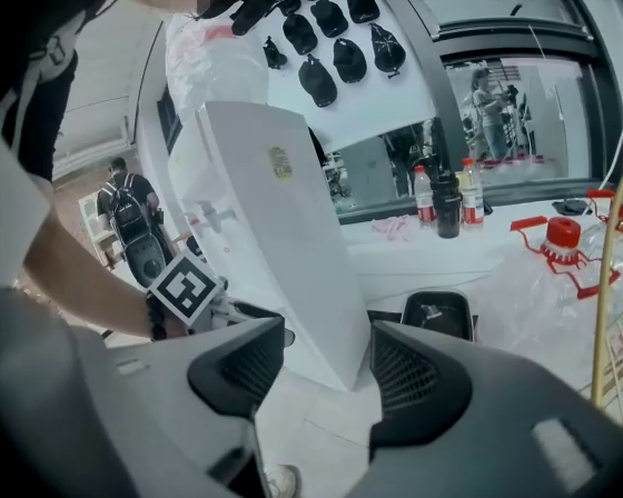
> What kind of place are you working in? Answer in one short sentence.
It is an indoor room with white walls and an interior window.
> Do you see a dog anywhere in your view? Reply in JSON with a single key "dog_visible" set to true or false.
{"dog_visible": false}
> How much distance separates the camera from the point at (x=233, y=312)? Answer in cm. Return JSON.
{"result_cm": 22.2}
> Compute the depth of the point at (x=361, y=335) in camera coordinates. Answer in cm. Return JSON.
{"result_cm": 57.1}
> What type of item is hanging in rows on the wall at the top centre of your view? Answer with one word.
Caps
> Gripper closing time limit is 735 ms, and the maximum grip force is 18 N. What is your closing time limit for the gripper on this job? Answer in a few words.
735 ms
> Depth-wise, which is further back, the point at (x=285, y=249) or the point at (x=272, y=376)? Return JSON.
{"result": "point at (x=285, y=249)"}
